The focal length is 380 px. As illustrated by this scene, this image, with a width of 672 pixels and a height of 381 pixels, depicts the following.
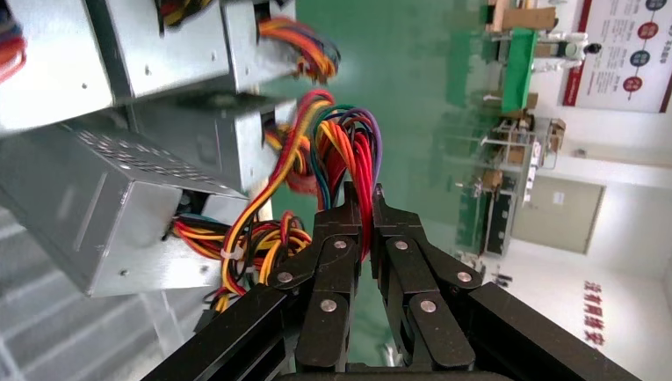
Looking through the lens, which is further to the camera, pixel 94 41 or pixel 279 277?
pixel 94 41

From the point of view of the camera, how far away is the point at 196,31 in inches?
9.75

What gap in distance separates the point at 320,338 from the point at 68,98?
7.50 inches

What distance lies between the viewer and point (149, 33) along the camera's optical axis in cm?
22.1

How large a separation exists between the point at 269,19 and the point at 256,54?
0.096 feet

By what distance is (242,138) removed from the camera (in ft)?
0.994

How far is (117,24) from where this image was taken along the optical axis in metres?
0.203

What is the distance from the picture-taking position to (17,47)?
0.559ft

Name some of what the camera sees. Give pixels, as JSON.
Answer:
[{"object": "power supply", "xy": [109, 210]}]

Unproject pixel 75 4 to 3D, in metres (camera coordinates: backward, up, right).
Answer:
(-0.187, 0.091, -0.127)

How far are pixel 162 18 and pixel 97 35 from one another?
0.036 meters

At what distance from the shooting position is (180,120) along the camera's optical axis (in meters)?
0.317

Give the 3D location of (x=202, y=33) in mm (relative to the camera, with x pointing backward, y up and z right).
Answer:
(-252, 103, -88)

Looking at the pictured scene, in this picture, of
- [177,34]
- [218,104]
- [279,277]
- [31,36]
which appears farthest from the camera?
[218,104]

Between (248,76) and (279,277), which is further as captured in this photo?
(248,76)

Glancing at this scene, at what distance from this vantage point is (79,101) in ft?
0.649

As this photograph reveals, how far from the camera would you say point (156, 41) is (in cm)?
22.6
